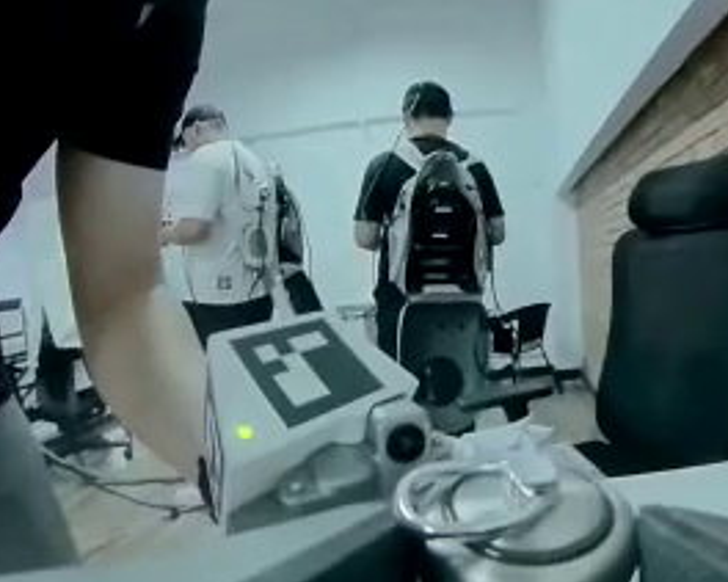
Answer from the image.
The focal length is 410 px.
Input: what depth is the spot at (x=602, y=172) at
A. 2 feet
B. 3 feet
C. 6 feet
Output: C. 6 feet
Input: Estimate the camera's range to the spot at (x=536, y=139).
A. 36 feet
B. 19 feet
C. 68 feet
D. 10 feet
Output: D. 10 feet
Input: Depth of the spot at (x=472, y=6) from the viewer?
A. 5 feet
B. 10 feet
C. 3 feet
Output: B. 10 feet
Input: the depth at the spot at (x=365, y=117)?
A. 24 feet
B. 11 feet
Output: B. 11 feet
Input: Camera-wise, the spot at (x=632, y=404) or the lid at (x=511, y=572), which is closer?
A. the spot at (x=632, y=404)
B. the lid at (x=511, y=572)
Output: B. the lid at (x=511, y=572)
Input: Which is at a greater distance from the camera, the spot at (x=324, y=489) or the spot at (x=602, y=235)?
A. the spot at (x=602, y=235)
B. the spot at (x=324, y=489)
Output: A. the spot at (x=602, y=235)
